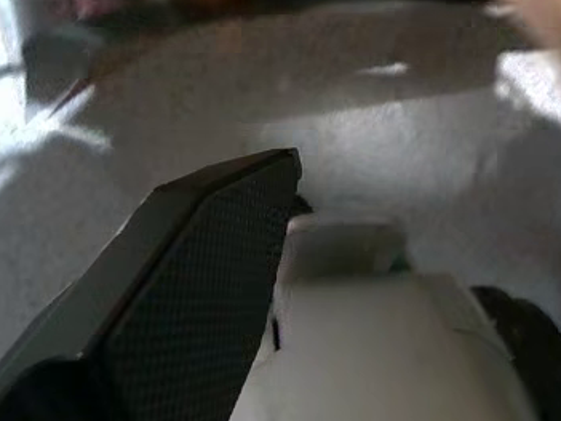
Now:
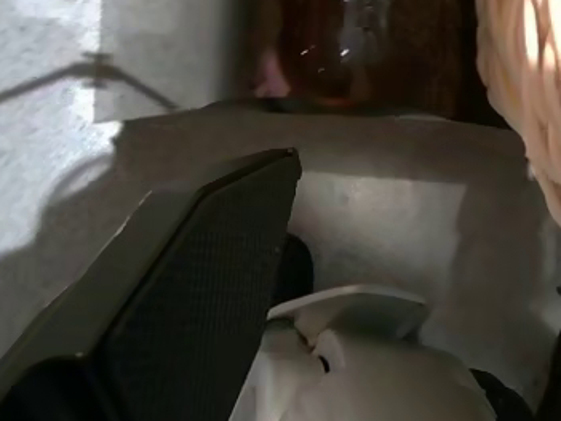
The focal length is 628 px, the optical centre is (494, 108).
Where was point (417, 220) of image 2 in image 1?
[416, 142]
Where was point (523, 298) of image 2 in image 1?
[545, 196]
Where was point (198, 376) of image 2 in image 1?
on the gripper
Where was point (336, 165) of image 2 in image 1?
[313, 105]
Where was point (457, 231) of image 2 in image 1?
[461, 143]
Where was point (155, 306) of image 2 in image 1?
on the gripper
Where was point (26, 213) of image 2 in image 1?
out of view
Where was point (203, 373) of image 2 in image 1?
on the gripper
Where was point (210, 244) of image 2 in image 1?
on the gripper
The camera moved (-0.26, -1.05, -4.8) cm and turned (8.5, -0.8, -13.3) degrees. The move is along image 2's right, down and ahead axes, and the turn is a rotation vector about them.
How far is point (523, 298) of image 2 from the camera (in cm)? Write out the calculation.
Same point in image 1: (545, 196)
Lens distortion: small
With the camera's turn undone = (545, 196) rotated by (-8.5, 0.8, 13.3) degrees = (522, 304)
Parallax in y = 304 - 298 = 6 px, too small to triangulate
Depth ≈ 55.9 cm
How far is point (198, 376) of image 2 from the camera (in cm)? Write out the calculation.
Same point in image 1: it moves with the camera, so can't triangulate
Depth ≈ 7.7 cm
